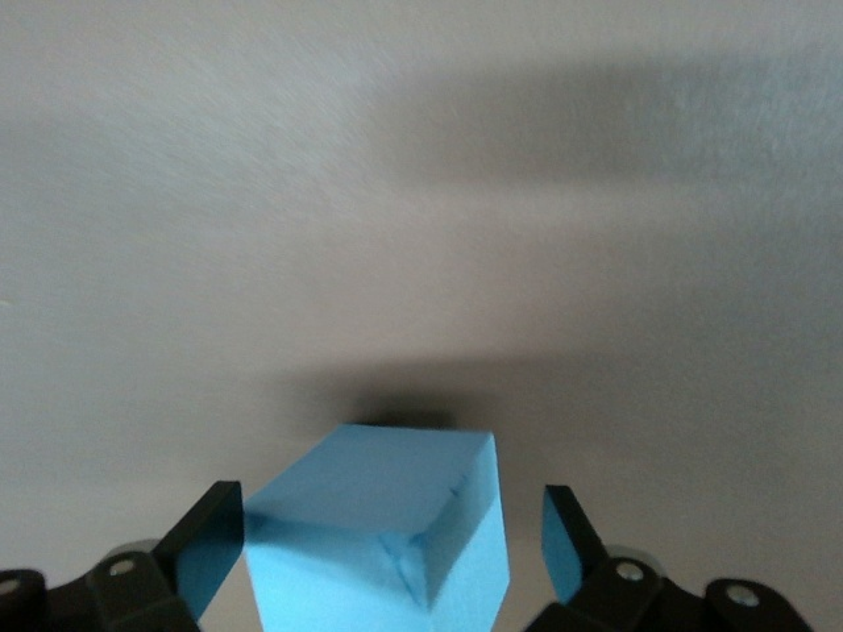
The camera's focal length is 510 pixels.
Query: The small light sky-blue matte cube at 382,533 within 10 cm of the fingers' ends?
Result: yes
